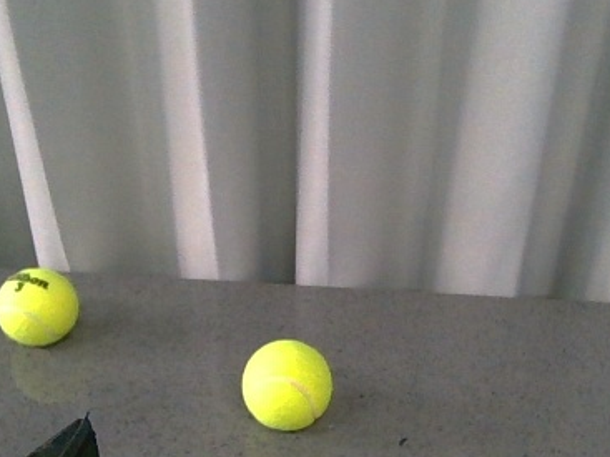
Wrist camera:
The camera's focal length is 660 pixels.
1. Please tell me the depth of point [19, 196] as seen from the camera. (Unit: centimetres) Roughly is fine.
71 cm.
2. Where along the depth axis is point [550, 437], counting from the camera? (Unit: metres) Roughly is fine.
0.49 m.
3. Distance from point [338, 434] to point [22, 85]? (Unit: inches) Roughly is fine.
16 in.
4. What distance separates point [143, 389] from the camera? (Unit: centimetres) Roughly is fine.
53 cm.
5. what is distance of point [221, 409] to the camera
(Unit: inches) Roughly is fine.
20 in.
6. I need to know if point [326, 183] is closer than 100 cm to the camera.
Yep.
